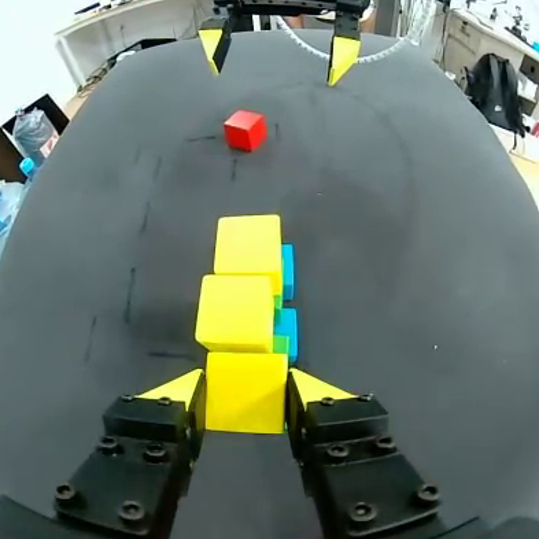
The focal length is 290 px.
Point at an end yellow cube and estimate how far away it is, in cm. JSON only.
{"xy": [248, 240], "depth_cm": 13.3}
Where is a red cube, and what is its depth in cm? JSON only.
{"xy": [246, 126], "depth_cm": 26.3}
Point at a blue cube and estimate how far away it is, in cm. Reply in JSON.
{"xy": [284, 318], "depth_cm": 17.4}
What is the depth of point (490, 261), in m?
0.200
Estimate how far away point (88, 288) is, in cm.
23.5
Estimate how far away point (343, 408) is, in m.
0.076
